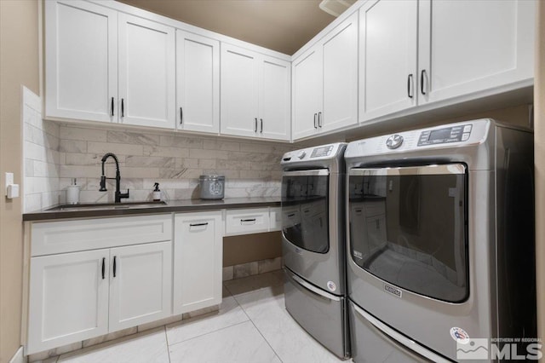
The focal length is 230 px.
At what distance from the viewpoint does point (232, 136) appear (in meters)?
2.34

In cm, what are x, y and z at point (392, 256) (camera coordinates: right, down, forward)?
(59, 37, 114)

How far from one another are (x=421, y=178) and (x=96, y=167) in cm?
239

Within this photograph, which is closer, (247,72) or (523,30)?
(523,30)

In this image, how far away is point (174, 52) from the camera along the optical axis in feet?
6.61

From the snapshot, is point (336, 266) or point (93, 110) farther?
point (93, 110)

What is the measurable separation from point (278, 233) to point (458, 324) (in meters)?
2.16

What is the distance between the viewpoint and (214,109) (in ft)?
7.28

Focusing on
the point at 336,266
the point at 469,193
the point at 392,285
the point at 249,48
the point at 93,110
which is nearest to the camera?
the point at 469,193

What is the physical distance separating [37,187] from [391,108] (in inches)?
95.1

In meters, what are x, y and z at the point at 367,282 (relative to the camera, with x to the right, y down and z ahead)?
(0.52, 0.56, 1.28)

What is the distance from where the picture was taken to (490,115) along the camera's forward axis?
1448mm

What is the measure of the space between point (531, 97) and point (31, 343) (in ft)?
10.1

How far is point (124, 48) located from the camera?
1.83 meters

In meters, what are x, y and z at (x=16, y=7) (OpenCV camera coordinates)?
(-1.44, -0.98, 1.31)

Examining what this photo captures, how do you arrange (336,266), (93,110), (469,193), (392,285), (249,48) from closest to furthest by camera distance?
(469,193) → (392,285) → (336,266) → (93,110) → (249,48)

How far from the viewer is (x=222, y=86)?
2.25 m

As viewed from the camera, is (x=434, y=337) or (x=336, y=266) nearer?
(x=434, y=337)

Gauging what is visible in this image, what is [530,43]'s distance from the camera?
98 cm

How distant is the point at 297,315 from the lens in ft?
5.94

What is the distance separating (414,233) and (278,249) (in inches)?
82.8

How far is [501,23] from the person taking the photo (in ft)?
3.46

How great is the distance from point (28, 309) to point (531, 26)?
2.92 metres
